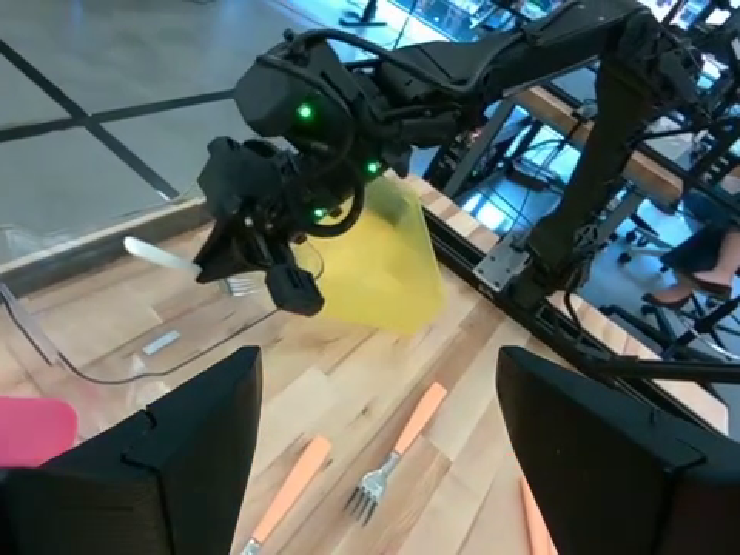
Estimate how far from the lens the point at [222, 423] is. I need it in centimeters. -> 8 centimeters
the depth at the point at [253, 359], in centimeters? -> 10 centimeters
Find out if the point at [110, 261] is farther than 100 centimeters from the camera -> nope
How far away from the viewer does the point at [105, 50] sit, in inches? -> 96 inches
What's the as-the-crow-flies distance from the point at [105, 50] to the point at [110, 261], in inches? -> 97 inches
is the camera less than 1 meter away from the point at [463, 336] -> yep
